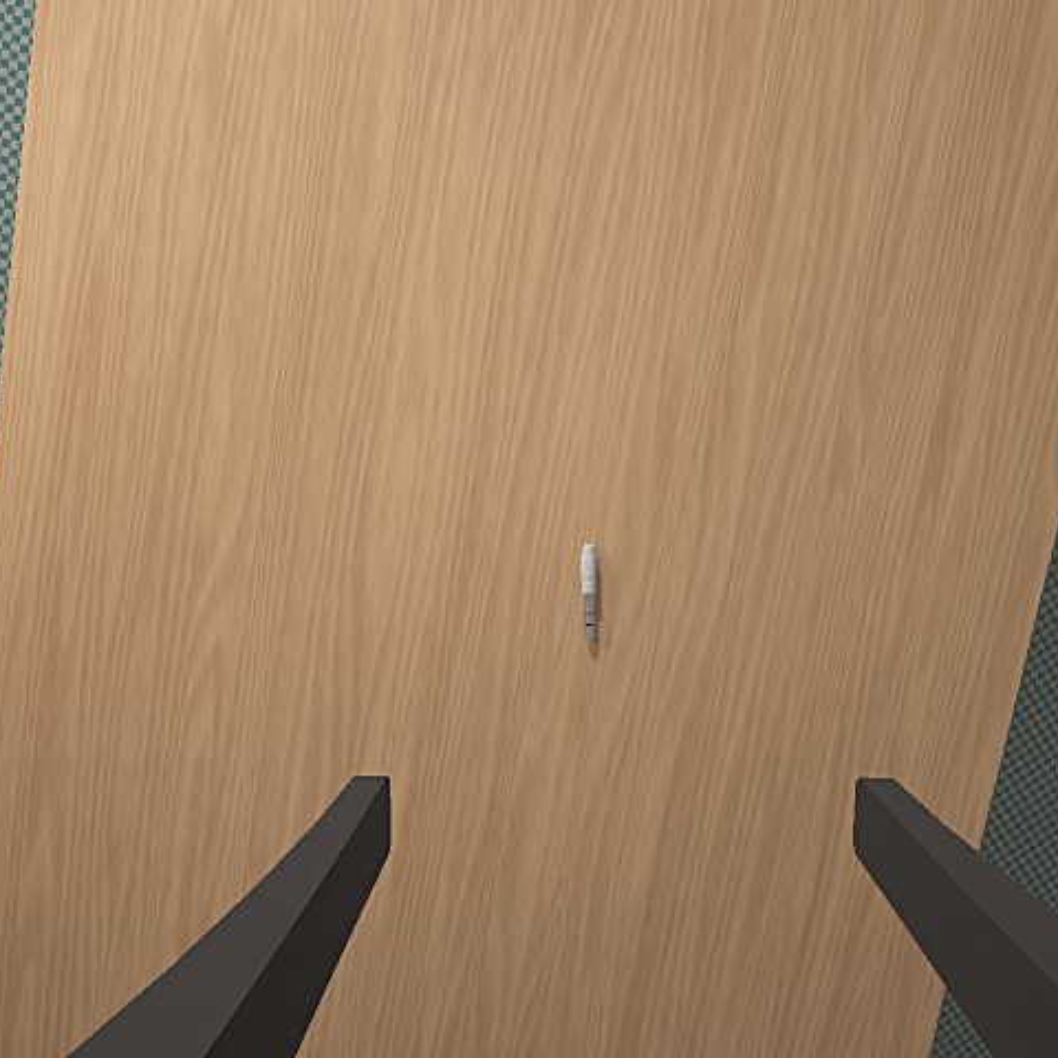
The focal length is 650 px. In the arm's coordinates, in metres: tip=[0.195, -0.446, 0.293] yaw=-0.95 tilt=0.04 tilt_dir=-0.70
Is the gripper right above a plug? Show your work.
Plug: at (589, 589)
Going straight down, the gripper lands at: (577, 577)
Error right in the picture ~ 0.007 m
Error up in the picture ~ -0.005 m
Picture right, in the arm's axes = (cos(yaw), sin(yaw)) = (cos(-0.95), sin(-0.95)) = (0.582, -0.813)
Picture up, in the arm's axes = (-sin(yaw), cos(yaw)) = (0.813, 0.582)
Move = error right * picture right + error up * picture up = 0.007 * (0.582, -0.813) + (-0.005) * (0.813, 0.582) = (0.000, -0.009) m
New position = tip + move = (0.195, -0.446) + (0.000, -0.009) = (0.195, -0.455) m
Length of the move = sqrt(0.000**2 + (-0.009)**2) = 0.009 m
Lined up (within 0.02 m)? 0.009 < 0.02, so yes
